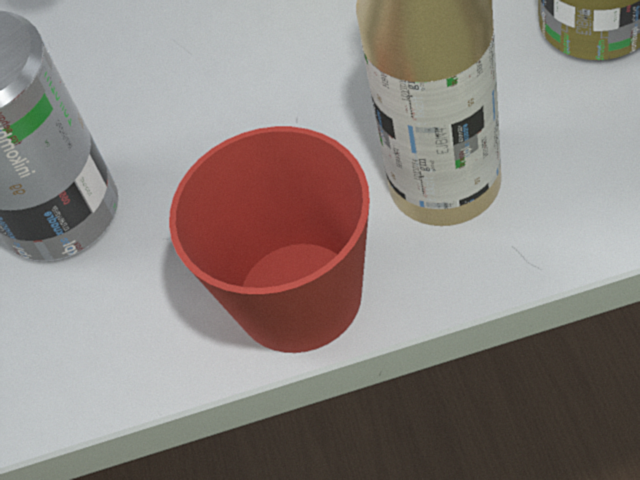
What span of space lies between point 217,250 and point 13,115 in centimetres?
11.1

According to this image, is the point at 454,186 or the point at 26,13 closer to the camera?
the point at 454,186

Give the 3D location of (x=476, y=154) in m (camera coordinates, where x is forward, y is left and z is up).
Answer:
(0.545, -0.072, 0.039)

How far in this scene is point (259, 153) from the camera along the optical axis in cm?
54.4

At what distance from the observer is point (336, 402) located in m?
1.27

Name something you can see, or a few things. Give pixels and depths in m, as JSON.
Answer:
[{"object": "cup", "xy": [277, 233], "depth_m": 0.581}]

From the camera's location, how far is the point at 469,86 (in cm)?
50.5

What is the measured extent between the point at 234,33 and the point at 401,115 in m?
0.19

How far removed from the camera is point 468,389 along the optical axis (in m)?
1.26

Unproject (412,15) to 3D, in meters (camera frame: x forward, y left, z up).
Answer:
(0.473, -0.037, 0.090)

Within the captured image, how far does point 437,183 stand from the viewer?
555 mm

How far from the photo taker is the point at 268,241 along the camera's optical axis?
58.2 centimetres

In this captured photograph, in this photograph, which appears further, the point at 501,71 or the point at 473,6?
the point at 501,71

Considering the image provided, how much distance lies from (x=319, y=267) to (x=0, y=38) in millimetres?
183

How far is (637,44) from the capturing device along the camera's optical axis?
0.62m

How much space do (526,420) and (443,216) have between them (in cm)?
69.6

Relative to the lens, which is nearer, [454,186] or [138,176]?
[454,186]

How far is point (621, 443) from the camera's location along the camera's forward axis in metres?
1.20
